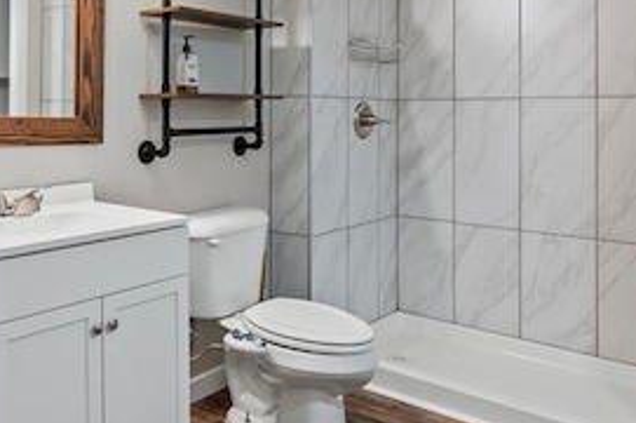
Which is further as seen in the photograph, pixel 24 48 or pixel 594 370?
pixel 594 370

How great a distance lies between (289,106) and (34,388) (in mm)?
1634

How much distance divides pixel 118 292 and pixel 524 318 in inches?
83.7

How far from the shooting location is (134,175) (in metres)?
2.19

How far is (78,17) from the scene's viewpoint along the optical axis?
74.6 inches

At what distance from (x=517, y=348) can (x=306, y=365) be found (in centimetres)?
142

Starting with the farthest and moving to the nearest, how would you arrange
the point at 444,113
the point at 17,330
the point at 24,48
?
the point at 444,113 → the point at 24,48 → the point at 17,330

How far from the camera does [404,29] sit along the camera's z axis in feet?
11.0

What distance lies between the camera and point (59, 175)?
6.30ft

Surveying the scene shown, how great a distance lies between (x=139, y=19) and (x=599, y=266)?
218cm

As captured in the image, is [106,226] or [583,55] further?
[583,55]

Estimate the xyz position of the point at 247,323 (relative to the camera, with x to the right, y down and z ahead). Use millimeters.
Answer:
(-261, 371, 2303)

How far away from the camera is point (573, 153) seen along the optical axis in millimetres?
3024

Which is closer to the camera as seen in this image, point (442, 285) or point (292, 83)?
point (292, 83)

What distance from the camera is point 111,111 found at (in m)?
2.07

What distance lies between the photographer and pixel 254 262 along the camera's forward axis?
8.22 ft

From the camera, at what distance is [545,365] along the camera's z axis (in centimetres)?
314

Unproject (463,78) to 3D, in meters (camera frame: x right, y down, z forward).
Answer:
(0.68, -0.66, 3.22)

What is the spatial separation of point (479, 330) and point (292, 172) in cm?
123

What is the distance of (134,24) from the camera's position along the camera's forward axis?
6.89ft

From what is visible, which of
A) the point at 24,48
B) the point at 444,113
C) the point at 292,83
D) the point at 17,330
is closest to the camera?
the point at 17,330

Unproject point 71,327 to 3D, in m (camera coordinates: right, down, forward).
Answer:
(-0.60, 0.28, 1.55)

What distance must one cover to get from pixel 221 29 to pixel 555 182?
163 cm
